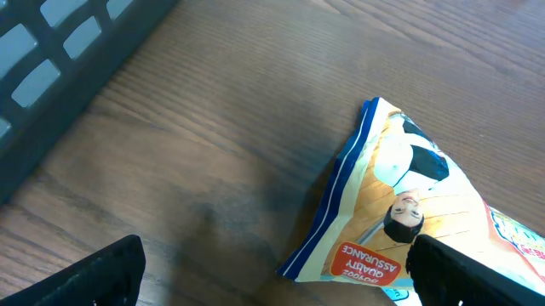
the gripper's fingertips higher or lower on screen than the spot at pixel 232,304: higher
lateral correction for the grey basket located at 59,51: left
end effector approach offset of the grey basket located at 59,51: 8.8 cm
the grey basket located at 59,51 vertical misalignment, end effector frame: up by 5.7 cm
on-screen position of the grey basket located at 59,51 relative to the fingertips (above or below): above
